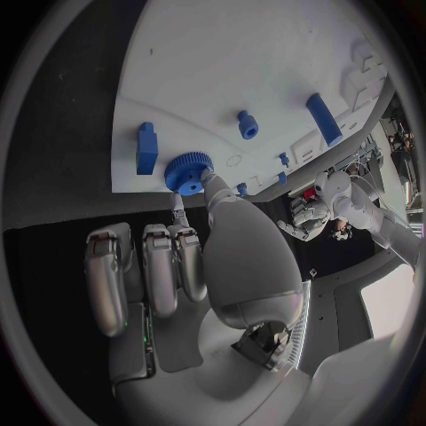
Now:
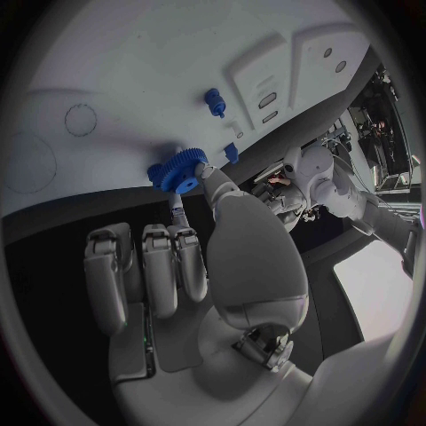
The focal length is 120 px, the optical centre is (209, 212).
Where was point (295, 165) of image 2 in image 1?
[322, 186]
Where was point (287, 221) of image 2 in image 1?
[315, 227]
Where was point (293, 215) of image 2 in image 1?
[320, 222]
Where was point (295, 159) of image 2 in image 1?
[323, 181]
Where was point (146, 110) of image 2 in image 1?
[257, 159]
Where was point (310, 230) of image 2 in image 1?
[342, 249]
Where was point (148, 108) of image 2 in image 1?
[258, 158]
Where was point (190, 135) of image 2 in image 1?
[266, 168]
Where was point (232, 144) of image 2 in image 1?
[283, 171]
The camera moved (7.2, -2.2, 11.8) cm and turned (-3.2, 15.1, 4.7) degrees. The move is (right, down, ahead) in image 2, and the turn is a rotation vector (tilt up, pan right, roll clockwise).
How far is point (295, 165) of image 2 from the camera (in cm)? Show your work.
In image 1: (322, 186)
Lens distortion: too large to triangulate
Depth ≈ 19.6 cm
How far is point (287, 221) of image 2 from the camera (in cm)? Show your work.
In image 1: (315, 227)
Lens distortion: too large to triangulate
Depth ≈ 22.5 cm
